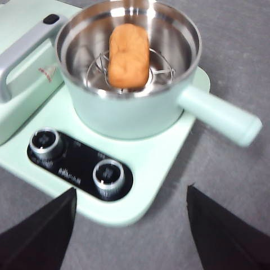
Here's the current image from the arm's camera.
(1) Quick one: depth of the orange-brown potato at pixel (127, 54) (cm)?
Solution: 27.0 centimeters
(2) What distance separates point (224, 15) from the camera (cm)?
Solution: 53.4 centimeters
(3) What's the depth of point (90, 192) in this frame (cm)?
Solution: 27.4 centimeters
